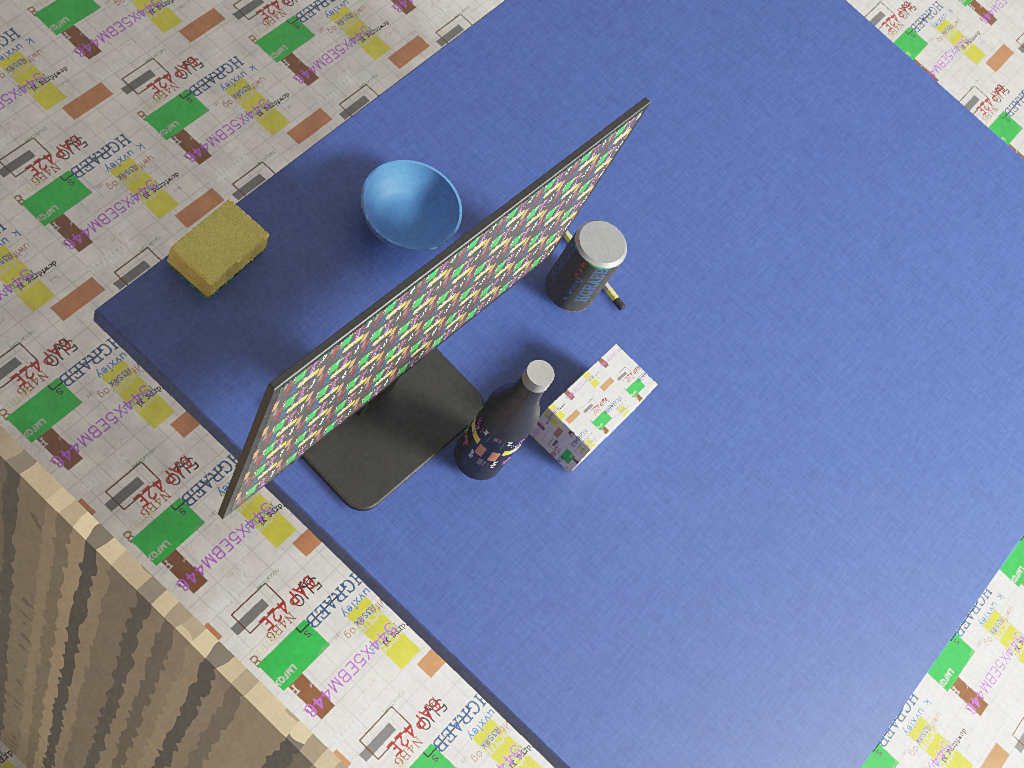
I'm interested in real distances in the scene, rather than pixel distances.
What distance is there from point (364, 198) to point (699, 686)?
27.62 inches

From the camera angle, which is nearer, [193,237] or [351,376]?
[351,376]

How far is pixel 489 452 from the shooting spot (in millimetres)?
1717

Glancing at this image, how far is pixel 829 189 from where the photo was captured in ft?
7.017

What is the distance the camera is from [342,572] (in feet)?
8.761

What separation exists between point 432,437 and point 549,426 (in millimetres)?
137

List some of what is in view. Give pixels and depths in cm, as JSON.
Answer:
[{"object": "sponge", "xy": [217, 249], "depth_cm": 176.6}, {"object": "bottle", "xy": [503, 423], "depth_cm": 166.0}]

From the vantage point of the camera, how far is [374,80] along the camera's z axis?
123.40 inches

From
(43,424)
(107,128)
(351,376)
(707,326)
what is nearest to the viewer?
(351,376)

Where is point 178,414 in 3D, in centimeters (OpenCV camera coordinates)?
(-58.6, 5.4, 270.2)

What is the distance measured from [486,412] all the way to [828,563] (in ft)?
1.642

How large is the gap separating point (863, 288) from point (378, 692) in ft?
3.570

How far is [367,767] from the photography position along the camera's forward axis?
254.1 cm

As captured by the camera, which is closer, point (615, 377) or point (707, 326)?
point (615, 377)

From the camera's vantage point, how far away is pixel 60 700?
191.4 centimetres

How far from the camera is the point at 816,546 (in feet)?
6.191

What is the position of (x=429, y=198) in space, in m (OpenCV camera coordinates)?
(-0.103, -0.231, 1.916)

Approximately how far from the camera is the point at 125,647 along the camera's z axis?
1.552 metres
